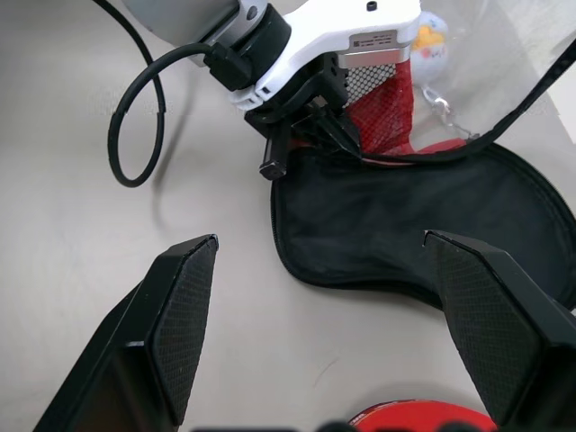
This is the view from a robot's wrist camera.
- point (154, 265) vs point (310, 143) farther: point (310, 143)
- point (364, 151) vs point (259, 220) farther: point (364, 151)
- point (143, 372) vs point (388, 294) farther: point (388, 294)
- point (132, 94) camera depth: 16.5 cm
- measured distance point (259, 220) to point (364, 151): 10.9 cm
